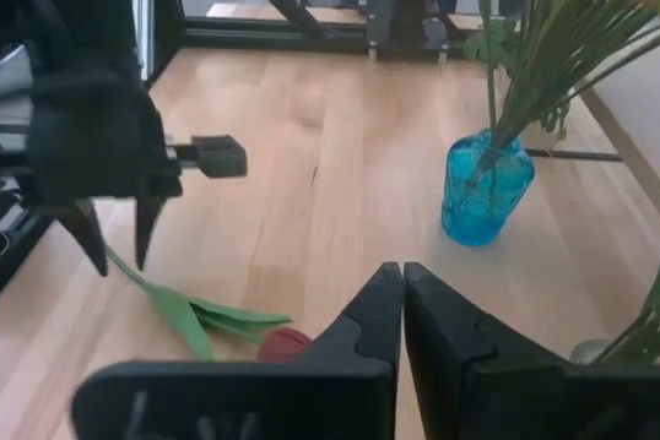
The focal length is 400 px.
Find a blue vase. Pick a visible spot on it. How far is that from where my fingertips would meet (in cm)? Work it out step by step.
Where the fingertips would meet: at (401, 285), depth ≈ 10.9 cm
Blue vase: at (481, 201), depth ≈ 32.3 cm
Ahead = object depth - fingertip depth = 32.3 - 10.9 = 21.4 cm
Right of the fingertips ≈ 8.6 cm
Down from the fingertips ≈ -3.1 cm
Straight-line distance = sqrt(ahead^2 + right^2 + down^2) = sqrt(21.4^2 + 8.6^2 + (-3.1)^2) = 23.3 cm
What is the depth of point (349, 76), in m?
0.553
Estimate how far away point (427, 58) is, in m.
0.597
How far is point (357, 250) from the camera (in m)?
0.345
